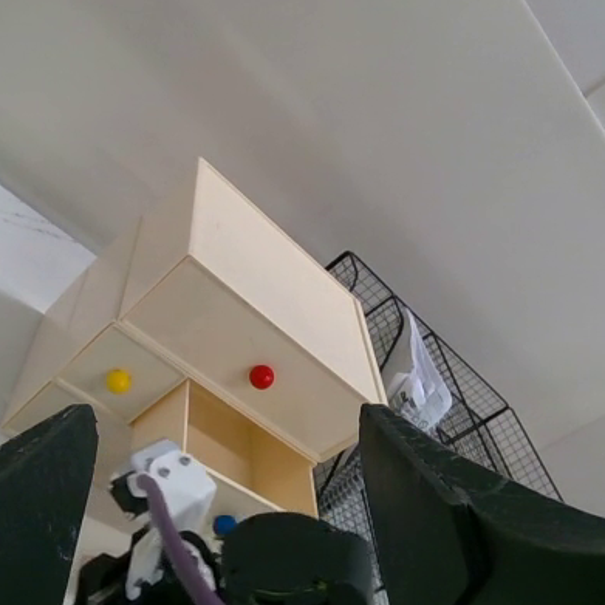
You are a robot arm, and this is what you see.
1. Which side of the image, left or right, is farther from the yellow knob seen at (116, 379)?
right
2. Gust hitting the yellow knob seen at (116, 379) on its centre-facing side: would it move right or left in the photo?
left
